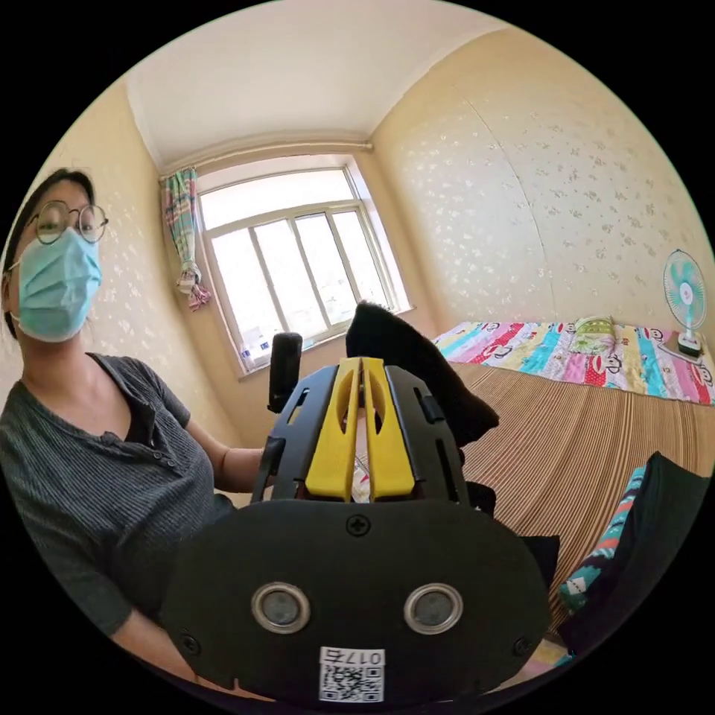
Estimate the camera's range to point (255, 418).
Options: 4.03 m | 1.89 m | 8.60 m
1.89 m
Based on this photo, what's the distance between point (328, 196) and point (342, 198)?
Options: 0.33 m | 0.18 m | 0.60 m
0.18 m
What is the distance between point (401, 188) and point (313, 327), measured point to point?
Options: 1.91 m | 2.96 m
1.91 m
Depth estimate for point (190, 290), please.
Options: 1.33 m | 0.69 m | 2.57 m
1.33 m
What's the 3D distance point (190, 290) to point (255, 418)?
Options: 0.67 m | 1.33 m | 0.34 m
1.33 m
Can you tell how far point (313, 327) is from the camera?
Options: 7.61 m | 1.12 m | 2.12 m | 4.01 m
2.12 m
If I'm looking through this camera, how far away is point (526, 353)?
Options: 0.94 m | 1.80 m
0.94 m
